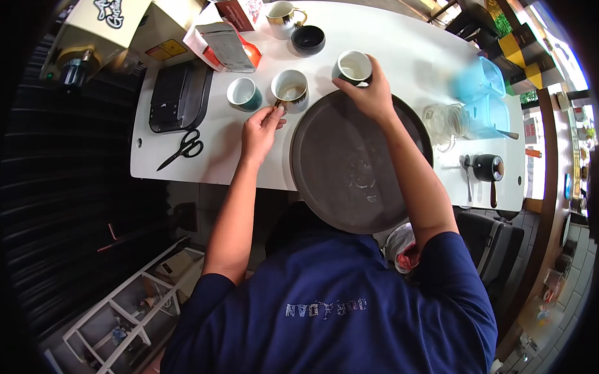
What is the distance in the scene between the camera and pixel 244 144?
0.368 meters

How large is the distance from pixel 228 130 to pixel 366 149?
1.124 ft

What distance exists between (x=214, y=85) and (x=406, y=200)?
0.553 m

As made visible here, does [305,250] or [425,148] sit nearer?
[305,250]

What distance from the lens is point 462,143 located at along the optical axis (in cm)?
42.6

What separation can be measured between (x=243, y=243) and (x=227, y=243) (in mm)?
37

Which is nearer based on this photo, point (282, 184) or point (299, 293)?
point (299, 293)

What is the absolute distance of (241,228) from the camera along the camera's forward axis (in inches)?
14.06

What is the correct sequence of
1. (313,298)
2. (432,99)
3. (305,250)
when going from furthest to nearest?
(432,99) → (305,250) → (313,298)

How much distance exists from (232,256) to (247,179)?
146mm

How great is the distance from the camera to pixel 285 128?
45.7 centimetres

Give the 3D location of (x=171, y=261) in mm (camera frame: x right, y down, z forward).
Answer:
(-928, 531, 1142)

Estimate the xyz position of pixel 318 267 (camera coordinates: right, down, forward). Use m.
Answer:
(0.028, 0.117, 0.271)

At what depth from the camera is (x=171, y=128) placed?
1.503ft

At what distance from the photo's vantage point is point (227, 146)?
474mm

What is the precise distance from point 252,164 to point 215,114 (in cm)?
23.2

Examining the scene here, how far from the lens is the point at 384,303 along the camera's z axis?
0.608 ft

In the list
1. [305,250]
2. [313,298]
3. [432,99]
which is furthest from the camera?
[432,99]

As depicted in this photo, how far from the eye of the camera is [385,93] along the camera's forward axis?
1.003ft

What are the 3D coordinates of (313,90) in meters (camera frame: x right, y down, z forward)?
(0.033, -0.236, 0.444)

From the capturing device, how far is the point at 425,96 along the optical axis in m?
0.409

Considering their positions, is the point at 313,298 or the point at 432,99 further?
the point at 432,99

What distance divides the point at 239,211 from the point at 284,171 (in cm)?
15.8
